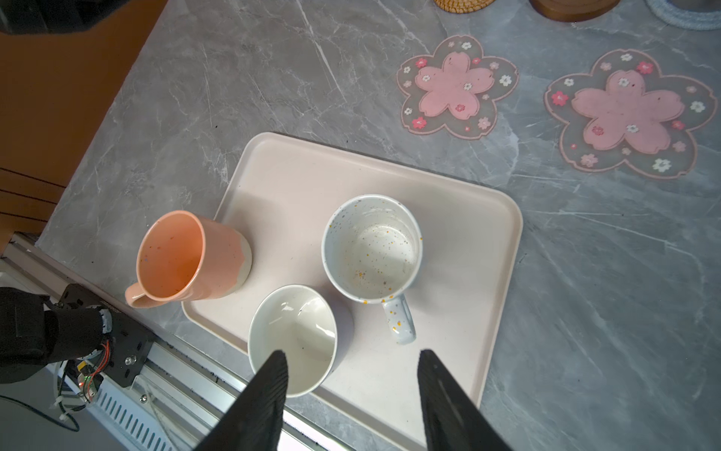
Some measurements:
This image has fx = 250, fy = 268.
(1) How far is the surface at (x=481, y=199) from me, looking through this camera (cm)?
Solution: The range from the camera to the surface at (x=481, y=199) is 29.5 cm.
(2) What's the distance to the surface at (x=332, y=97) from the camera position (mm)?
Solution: The surface at (x=332, y=97) has a depth from the camera of 389 mm.
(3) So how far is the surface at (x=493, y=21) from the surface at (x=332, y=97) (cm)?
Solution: Measured in 3D, the distance from the surface at (x=493, y=21) to the surface at (x=332, y=97) is 24.7 cm.
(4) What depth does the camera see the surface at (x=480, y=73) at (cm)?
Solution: Looking through the camera, the surface at (x=480, y=73) is about 33.7 cm away.
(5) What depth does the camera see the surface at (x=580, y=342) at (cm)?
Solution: The camera is separated from the surface at (x=580, y=342) by 24.6 cm.
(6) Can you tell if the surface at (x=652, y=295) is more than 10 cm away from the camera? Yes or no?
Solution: yes
